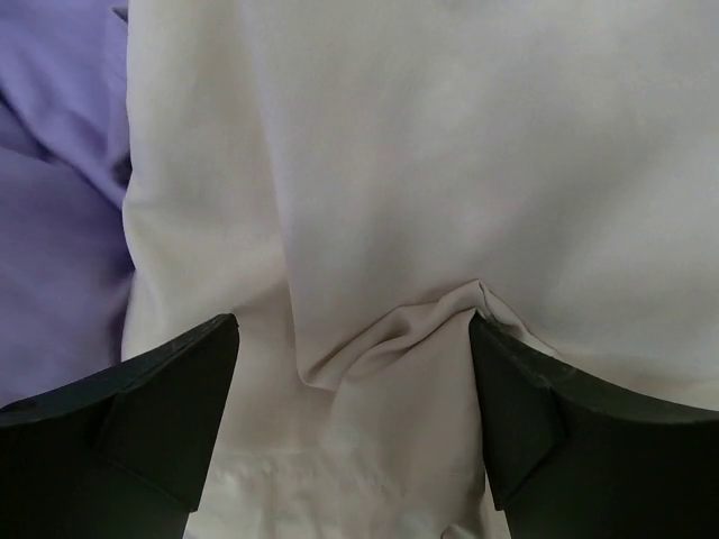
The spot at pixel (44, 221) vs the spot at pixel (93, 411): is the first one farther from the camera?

yes

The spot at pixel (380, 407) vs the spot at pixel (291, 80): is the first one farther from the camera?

yes

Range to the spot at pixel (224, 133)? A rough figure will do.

13 cm

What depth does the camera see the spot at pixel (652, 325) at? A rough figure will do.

12 cm

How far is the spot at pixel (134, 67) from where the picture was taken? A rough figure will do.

13 cm

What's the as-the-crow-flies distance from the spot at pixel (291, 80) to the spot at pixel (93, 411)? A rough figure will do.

9 cm

